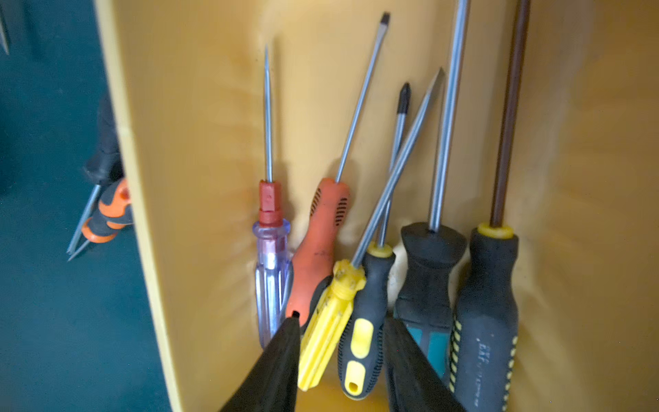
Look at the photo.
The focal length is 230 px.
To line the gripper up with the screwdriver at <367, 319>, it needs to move 14 mm to the right.
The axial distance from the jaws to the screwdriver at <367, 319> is 19 mm.
